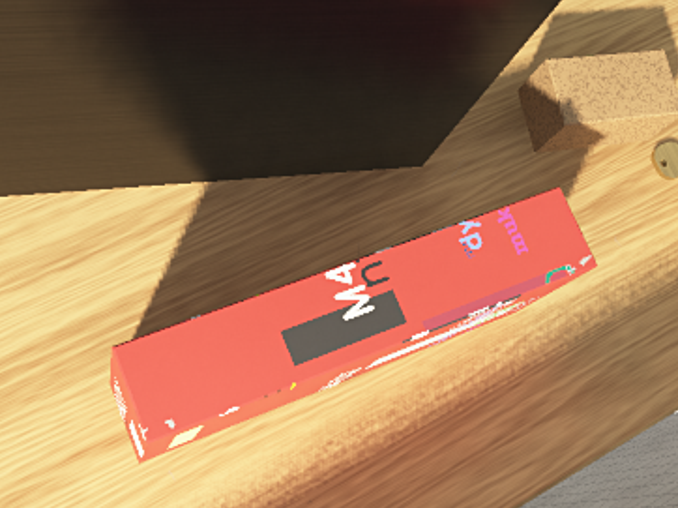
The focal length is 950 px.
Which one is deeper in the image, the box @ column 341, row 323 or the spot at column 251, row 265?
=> the spot at column 251, row 265
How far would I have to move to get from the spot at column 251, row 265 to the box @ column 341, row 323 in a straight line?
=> approximately 9.8 cm
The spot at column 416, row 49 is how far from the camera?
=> approximately 34.9 cm
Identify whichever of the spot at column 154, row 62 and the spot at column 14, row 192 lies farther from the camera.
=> the spot at column 14, row 192
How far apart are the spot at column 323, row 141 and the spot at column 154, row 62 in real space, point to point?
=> approximately 11.2 cm
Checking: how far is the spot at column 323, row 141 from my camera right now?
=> approximately 42.1 cm
